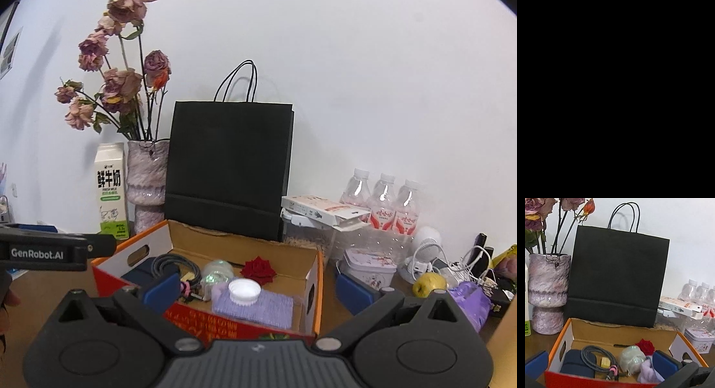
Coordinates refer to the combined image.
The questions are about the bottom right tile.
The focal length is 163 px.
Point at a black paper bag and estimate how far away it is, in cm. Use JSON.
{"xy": [618, 275], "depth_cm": 42.1}
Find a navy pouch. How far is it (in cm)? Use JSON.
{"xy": [573, 363], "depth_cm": 32.5}
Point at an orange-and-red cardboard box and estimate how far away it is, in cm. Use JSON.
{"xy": [560, 340], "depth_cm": 33.4}
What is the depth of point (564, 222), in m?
0.470
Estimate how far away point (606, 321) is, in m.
0.460
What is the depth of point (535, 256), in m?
0.391
